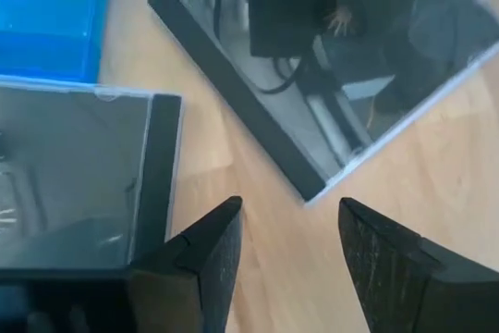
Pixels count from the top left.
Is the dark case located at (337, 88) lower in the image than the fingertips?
No.

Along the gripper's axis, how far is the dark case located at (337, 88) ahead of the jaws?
~0.062 m.

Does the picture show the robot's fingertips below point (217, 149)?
Yes.

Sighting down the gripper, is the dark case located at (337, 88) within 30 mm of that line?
No.

